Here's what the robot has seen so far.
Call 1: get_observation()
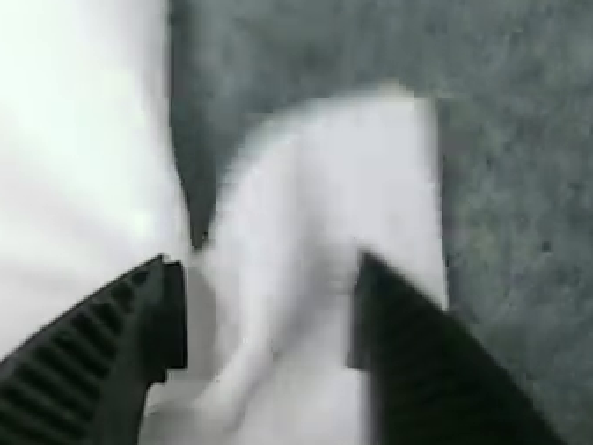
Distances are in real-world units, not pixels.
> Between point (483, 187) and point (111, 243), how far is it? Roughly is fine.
7 cm
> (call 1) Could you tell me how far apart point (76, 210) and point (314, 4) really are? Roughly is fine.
5 cm
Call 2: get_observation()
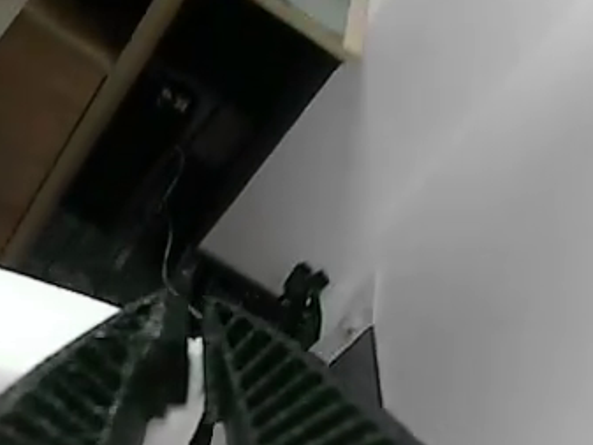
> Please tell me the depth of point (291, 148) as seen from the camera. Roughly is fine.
146 cm
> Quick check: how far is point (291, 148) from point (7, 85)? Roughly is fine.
60 cm
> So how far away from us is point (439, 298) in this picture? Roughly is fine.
115 cm
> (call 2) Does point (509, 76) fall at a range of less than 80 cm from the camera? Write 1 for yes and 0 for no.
0
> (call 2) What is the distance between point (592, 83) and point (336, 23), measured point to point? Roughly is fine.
38 cm
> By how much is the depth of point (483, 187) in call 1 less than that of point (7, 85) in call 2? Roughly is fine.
83 cm
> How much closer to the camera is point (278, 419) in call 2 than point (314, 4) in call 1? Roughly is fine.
3 cm
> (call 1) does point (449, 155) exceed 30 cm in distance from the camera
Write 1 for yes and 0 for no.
0
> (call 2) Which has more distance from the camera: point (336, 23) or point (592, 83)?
point (336, 23)
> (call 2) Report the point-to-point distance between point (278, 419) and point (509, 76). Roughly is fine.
123 cm
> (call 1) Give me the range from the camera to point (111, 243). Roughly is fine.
14 cm
